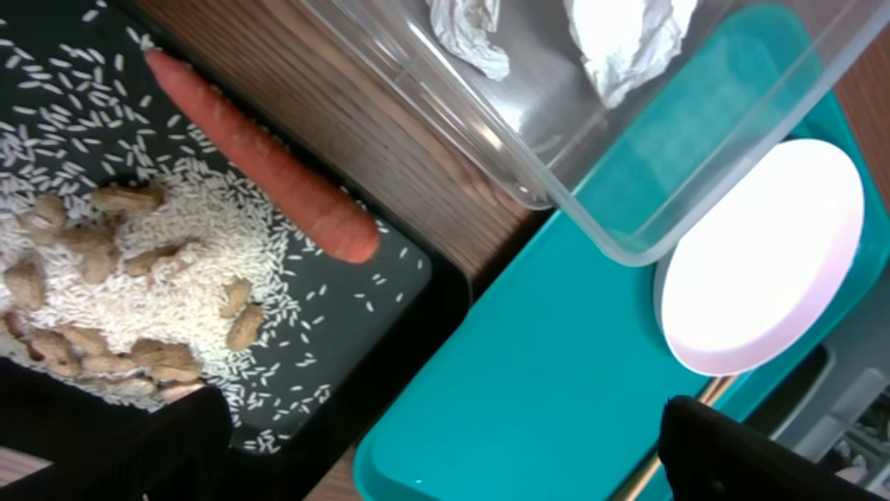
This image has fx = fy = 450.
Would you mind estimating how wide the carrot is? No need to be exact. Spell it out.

two centimetres

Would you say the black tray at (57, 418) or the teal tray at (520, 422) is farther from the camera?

the teal tray

